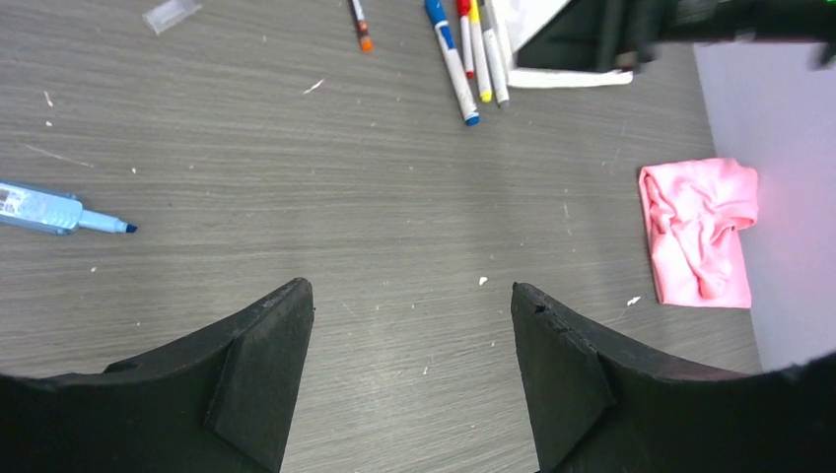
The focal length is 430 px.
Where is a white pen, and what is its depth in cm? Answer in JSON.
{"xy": [492, 44], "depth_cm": 47.9}
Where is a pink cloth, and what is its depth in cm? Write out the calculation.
Location: (698, 192)
Edge pixels: (697, 160), (701, 305)
Apparent span = √((701 − 697)² + (305 − 160)²) = 145 px
True span ≈ 21.1 cm
Distance = focal length × true span / apparent span = 430 × 21.1 / 145 = 62.6 cm
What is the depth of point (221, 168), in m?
0.33
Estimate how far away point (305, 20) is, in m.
0.38
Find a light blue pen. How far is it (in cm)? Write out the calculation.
Location: (35, 209)
Edge pixels: (62, 233), (70, 195)
Apparent span = √((70 − 62)² + (233 − 195)²) = 39 px
True span ≈ 2.5 cm
Distance = focal length × true span / apparent span = 430 × 2.5 / 39 = 27.6 cm
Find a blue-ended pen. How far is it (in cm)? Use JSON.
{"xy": [462, 99], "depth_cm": 44.1}
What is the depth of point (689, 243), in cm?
58.3
